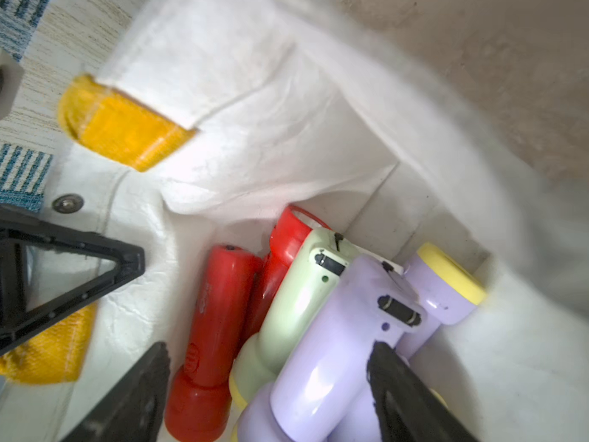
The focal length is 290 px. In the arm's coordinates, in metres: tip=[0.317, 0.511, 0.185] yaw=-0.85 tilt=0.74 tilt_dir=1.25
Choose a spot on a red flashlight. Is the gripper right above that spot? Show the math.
Red flashlight: pixel (215, 323)
Going straight down, the gripper lands at: (314, 328)
Error right in the image ≈ -0.079 m
Error up in the image ≈ -0.012 m
Image right, in the arm's axes = (cos(yaw), sin(yaw)) = (cos(-0.85), sin(-0.85)) = (0.660, -0.751)
Image up, in the arm's axes = (-sin(yaw), cos(yaw)) = (0.751, 0.660)
Move = error right · image right + error up · image up = -0.079 · (0.660, -0.751) + (-0.012) · (0.751, 0.660) = (-0.061, 0.051) m
Target = tip + move = (0.317, 0.511) + (-0.061, 0.051) = (0.256, 0.562) m
Distance to move = √((-0.061)² + 0.051²) = 0.080 m
Lined up (within 0.02 m)? 0.080 ≥ 0.02, so no
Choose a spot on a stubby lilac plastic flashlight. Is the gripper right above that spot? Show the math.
Stubby lilac plastic flashlight: pixel (333, 345)
Going straight down, the gripper lands at: (314, 328)
Error right in the image ≈ 0.010 m
Error up in the image ≈ -0.005 m
Image right, in the arm's axes = (cos(yaw), sin(yaw)) = (cos(-0.85), sin(-0.85)) = (0.660, -0.751)
Image up, in the arm's axes = (-sin(yaw), cos(yaw)) = (0.751, 0.660)
Move = error right · image right + error up · image up = 0.010 · (0.660, -0.751) + (-0.005) · (0.751, 0.660) = (0.003, -0.011) m
Target = tip + move = (0.317, 0.511) + (0.003, -0.011) = (0.320, 0.500) m
Distance to move = √(0.003² + (-0.011)²) = 0.011 m
Lined up (within 0.02 m)? 0.011 < 0.02, so yes
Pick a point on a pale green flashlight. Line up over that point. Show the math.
Pale green flashlight: pixel (290, 300)
Going straight down, the gripper lands at: (314, 328)
Error right in the image ≈ -0.022 m
Error up in the image ≈ 0.008 m
Image right, in the arm's axes = (cos(yaw), sin(yaw)) = (cos(-0.85), sin(-0.85)) = (0.660, -0.751)
Image up, in the arm's axes = (-sin(yaw), cos(yaw)) = (0.751, 0.660)
Move = error right · image right + error up · image up = -0.022 · (0.660, -0.751) + 0.008 · (0.751, 0.660) = (-0.009, 0.022) m
Target = tip + move = (0.317, 0.511) + (-0.009, 0.022) = (0.308, 0.533) m
Distance to move = √((-0.009)² + 0.022²) = 0.024 m
Lined up already (within 0.02 m)? 0.024 ≥ 0.02, so no
